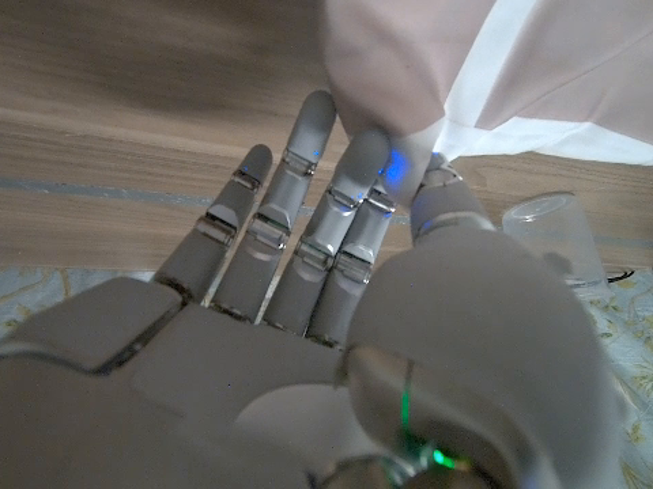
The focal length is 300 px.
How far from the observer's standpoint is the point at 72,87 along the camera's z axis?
15.0 cm

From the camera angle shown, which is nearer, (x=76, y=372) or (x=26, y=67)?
(x=76, y=372)

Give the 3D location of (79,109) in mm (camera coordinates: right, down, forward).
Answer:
(-140, -71, 163)

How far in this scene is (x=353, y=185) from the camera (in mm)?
116

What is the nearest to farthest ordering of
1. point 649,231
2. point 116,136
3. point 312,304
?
point 312,304 < point 116,136 < point 649,231

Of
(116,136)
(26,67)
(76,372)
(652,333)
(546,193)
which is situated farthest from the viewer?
(652,333)

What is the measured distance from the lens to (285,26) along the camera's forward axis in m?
0.14

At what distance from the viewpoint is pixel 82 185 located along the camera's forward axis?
22.9 cm

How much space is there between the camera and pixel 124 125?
178 millimetres

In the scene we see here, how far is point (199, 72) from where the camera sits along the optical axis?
0.497 ft

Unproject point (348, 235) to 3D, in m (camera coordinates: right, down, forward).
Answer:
(0.008, -0.003, 0.123)

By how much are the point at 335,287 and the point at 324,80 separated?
108 millimetres

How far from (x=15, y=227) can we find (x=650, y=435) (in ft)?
3.87

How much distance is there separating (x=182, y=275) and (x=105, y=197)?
8.79 inches

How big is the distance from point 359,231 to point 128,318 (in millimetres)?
86

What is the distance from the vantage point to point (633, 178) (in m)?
0.30

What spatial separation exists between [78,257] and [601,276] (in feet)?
1.93

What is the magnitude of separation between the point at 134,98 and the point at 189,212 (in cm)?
13.8

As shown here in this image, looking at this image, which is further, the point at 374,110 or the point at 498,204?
the point at 498,204

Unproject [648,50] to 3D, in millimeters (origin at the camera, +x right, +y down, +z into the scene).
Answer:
(144, -81, 153)

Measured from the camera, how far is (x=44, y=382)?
0.150 feet

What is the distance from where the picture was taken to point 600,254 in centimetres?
55.6

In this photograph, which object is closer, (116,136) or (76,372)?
(76,372)
